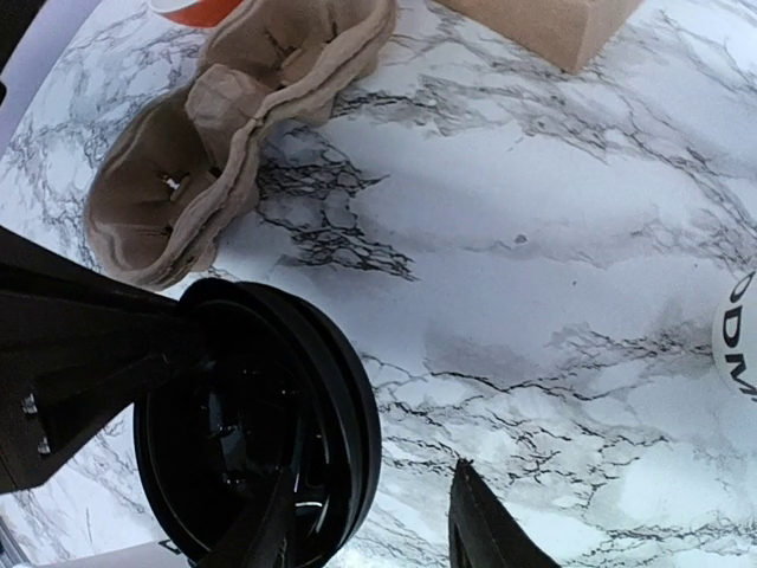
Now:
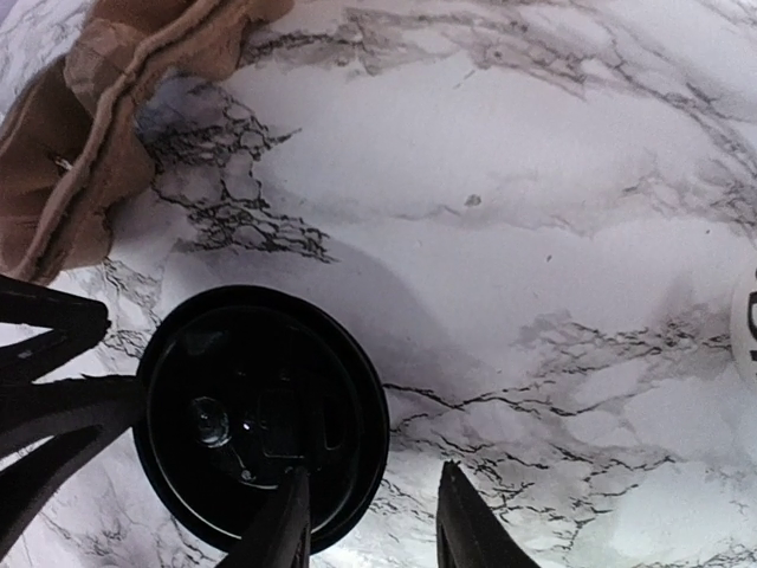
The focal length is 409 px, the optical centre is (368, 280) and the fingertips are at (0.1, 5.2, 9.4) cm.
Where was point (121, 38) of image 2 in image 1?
[242, 85]
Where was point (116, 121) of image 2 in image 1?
[247, 157]
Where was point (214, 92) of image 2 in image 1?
[311, 136]
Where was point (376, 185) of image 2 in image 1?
[449, 223]
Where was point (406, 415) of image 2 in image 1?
[467, 396]
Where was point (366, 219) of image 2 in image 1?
[441, 249]
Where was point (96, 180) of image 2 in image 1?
[230, 203]
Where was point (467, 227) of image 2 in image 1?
[516, 258]
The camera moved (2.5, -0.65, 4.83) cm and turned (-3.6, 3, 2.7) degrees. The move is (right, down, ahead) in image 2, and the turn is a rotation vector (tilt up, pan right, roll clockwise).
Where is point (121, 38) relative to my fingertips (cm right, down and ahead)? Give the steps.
Same point in image 1: (242, 85)
Lens distortion: too large to triangulate
Depth by eye ≈ 12.7 cm
Right of the camera ≈ -10.3 cm
Down from the camera ≈ -10.0 cm
From the fingertips = (right, down, depth) - fingertips = (-10.3, -10.0, 12.7) - (0.1, 5.2, 9.4) = (-10.4, -15.2, 3.3) cm
If I closed now, would that point be between the fingertips? no
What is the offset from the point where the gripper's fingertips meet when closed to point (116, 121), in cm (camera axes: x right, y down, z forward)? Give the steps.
Same point in image 1: (247, 157)
Lens distortion: too large to triangulate
Depth by eye ≈ 12.3 cm
Right of the camera ≈ -9.3 cm
Down from the camera ≈ -5.9 cm
From the fingertips = (right, down, depth) - fingertips = (-9.3, -5.9, 12.3) - (0.1, 5.2, 9.4) = (-9.4, -11.1, 2.9) cm
If I closed now, would that point be between the fingertips? no
